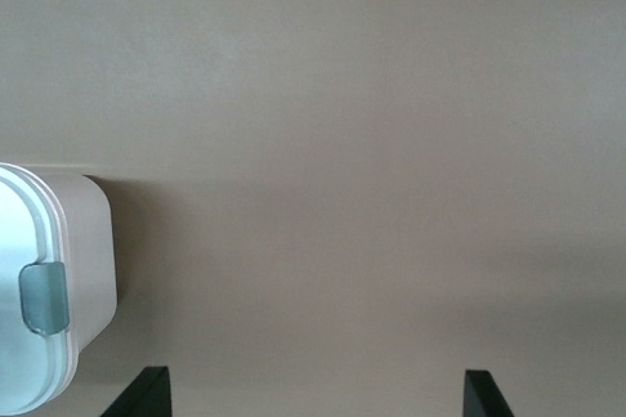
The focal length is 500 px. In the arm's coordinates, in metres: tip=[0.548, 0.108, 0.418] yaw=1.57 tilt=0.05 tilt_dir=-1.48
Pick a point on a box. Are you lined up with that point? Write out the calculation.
Box: pixel (7, 301)
Where the gripper would land: (359, 209)
Offset right in the picture ≈ -0.304 m
Offset up in the picture ≈ -0.055 m
Picture right, in the arm's axes = (cos(yaw), sin(yaw)) = (cos(1.57), sin(1.57)) = (0.001, 1.000)
Picture up, in the arm's axes = (-sin(yaw), cos(yaw)) = (-1.000, 0.001)
Move = offset right · picture right + offset up · picture up = -0.304 · (0.001, 1.000) + (-0.055) · (-1.000, 0.001) = (0.055, -0.304) m
Goal = tip + move = (0.548, 0.108) + (0.055, -0.304) = (0.603, -0.196) m
Distance to move = √(0.055² + (-0.304)²) = 0.309 m
Lined up (within 0.02 m)? 0.309 ≥ 0.02, so no
